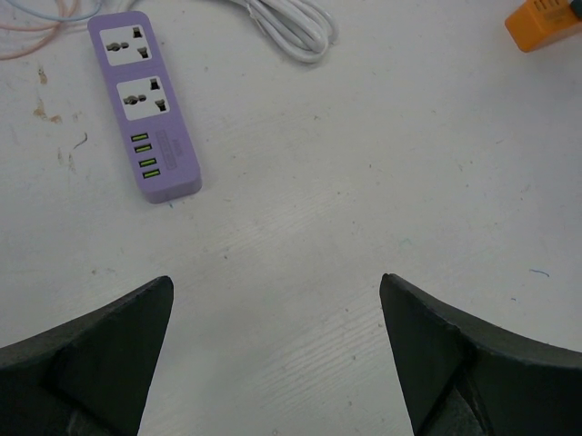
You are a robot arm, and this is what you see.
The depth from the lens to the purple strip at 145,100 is 28 cm.
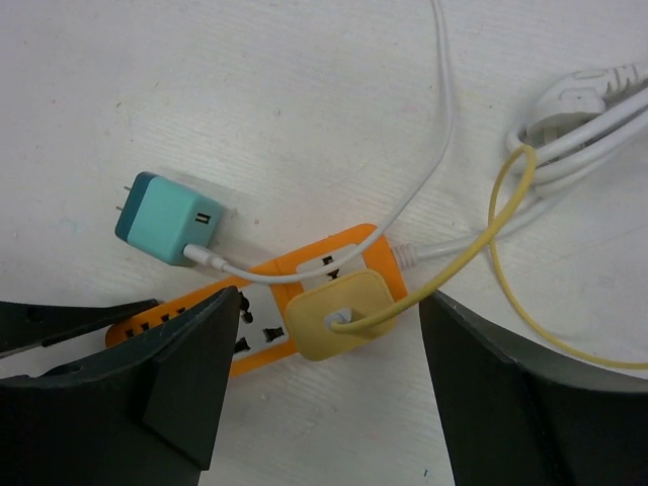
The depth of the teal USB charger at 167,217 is 21 cm.
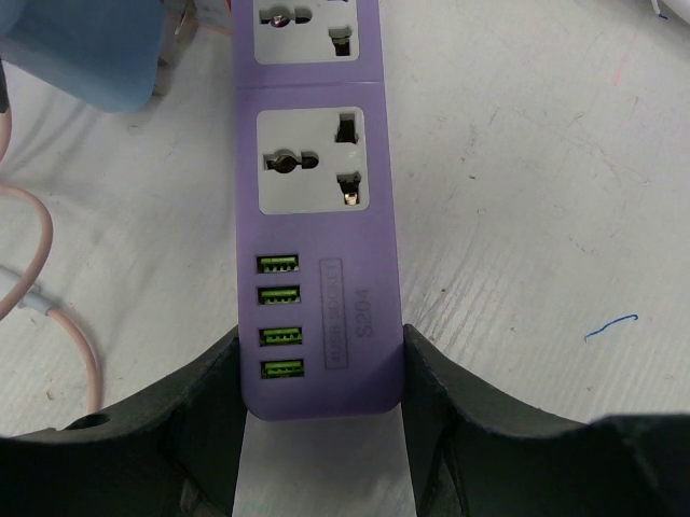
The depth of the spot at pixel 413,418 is 12 cm.
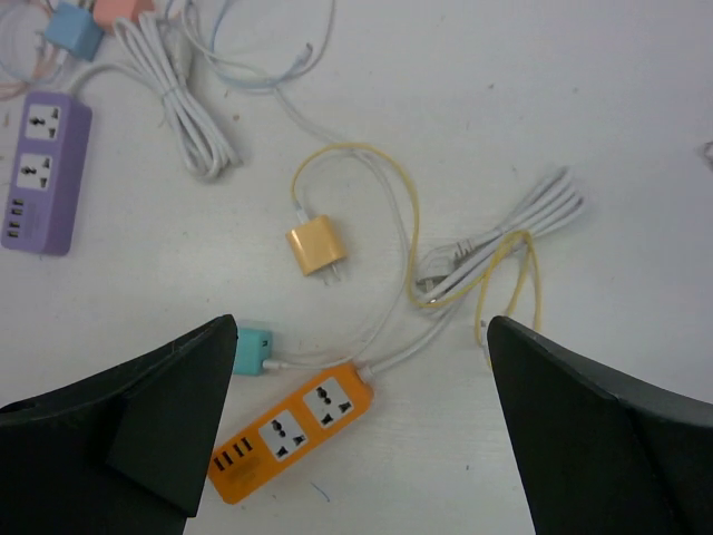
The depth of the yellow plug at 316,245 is 38 cm.
